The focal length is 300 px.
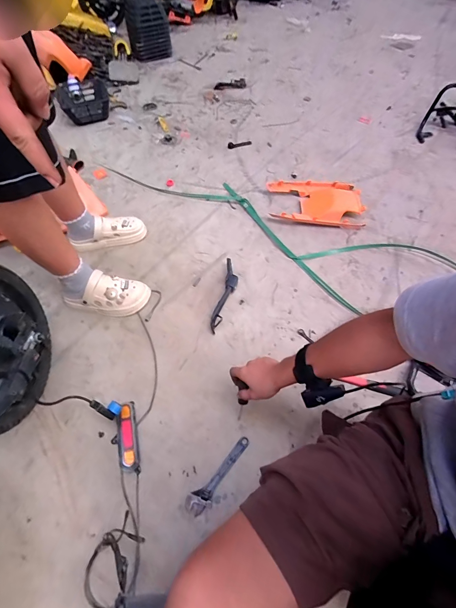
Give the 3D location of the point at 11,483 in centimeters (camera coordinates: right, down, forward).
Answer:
(-48.5, 40.1, 67.9)

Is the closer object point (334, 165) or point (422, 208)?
point (422, 208)

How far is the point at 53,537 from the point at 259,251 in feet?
3.028

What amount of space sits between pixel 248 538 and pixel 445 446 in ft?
0.809

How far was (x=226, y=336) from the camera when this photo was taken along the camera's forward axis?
2.885ft

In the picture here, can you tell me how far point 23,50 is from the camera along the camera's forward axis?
0.253 m

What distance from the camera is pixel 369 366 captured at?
423 millimetres

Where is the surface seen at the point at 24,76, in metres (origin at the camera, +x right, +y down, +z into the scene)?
(-0.183, -0.205, 0.263)

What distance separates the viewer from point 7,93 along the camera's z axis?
0.257 metres

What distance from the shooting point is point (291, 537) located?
0.315 meters

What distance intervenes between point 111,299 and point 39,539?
0.566 metres

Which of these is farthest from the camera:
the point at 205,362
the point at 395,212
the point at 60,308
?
the point at 395,212

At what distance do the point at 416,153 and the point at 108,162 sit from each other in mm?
1451

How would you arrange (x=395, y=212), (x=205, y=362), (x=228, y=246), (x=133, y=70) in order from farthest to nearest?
(x=133, y=70) → (x=395, y=212) → (x=228, y=246) → (x=205, y=362)

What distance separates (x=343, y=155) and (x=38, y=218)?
4.438ft

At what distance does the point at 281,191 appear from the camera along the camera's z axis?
3.995 ft

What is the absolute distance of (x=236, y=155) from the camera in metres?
1.387

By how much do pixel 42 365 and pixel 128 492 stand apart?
1.217ft

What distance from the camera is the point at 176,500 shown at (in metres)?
0.659

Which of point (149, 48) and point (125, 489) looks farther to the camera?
point (149, 48)

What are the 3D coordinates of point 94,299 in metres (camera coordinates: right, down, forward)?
(-0.399, -0.013, 0.894)

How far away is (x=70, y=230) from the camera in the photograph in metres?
0.990

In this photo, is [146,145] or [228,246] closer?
[228,246]
